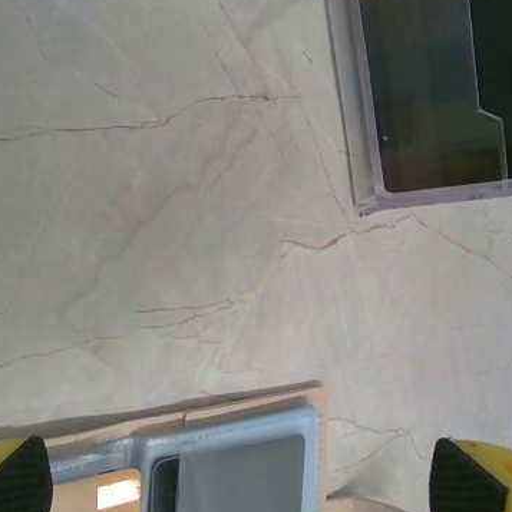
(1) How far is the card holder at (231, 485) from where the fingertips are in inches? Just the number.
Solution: 3
